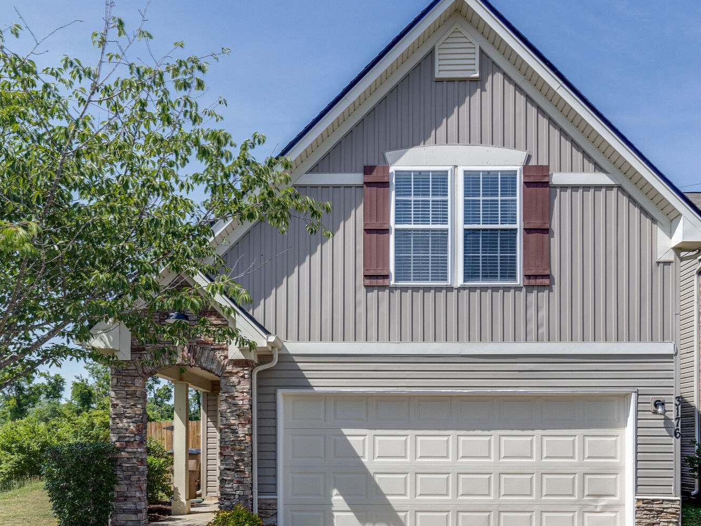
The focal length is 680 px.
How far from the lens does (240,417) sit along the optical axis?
31.7 ft

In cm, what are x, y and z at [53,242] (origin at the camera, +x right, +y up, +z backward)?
(-302, 21, -691)

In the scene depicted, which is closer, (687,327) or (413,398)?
(413,398)

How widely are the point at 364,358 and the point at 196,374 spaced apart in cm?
339

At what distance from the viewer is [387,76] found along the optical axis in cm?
1073

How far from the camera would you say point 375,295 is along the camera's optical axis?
10.4m

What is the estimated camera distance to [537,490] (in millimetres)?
10042

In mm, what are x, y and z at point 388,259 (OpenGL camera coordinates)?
(570, 50, -10342)

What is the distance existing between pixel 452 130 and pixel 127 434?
6.63m

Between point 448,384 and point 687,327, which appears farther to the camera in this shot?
point 687,327

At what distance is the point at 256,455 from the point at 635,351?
19.3 feet

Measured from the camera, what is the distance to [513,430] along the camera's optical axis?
10.2 meters

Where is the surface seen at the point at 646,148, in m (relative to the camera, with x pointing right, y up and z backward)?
(4.38, 1.68, -10.22)

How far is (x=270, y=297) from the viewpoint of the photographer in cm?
1036

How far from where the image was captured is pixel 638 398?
10088 mm

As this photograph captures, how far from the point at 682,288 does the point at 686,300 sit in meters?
0.34

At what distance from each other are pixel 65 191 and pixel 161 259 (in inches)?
47.5

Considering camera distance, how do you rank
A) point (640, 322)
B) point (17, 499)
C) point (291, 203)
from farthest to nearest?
1. point (17, 499)
2. point (640, 322)
3. point (291, 203)

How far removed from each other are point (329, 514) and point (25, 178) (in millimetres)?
6297

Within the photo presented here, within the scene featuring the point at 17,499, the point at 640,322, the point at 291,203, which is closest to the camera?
the point at 291,203

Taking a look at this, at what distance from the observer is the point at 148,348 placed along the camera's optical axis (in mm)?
9522

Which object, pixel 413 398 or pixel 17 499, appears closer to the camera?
pixel 413 398

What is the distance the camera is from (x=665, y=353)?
398 inches
